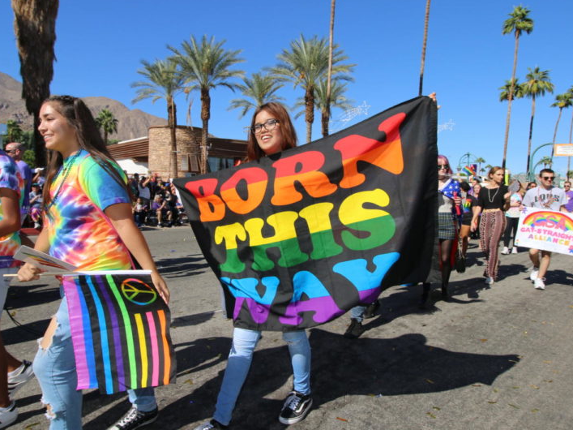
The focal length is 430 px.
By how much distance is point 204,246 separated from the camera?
2873 mm

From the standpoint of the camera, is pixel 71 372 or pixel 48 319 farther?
pixel 48 319

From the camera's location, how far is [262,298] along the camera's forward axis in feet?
8.81

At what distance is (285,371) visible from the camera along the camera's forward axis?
345 cm

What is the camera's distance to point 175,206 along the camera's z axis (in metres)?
17.3

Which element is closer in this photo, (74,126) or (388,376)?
(74,126)

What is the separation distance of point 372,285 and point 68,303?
5.72ft

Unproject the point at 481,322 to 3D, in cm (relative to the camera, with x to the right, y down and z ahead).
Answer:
(219, 121, 493)

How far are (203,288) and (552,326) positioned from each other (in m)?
4.38

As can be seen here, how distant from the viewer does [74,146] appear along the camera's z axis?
88.3 inches

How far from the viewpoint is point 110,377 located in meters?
2.17

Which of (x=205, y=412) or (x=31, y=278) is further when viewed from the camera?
(x=205, y=412)

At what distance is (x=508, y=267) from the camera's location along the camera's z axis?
8.83m

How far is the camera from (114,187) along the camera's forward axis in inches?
83.3

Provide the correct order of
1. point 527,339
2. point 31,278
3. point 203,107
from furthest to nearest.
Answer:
point 203,107, point 527,339, point 31,278

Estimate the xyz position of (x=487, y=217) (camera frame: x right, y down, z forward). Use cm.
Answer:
(342, 5, 745)

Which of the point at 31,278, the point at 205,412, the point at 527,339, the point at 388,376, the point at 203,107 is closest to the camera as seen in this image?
the point at 31,278

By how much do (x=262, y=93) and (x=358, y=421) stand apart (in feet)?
90.3

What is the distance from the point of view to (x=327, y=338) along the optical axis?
13.9 feet

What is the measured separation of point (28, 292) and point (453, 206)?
19.5ft

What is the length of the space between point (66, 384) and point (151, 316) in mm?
512

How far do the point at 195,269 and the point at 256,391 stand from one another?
482cm

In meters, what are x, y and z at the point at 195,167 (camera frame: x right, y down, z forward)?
(-8.27, -4.31, 38.64)
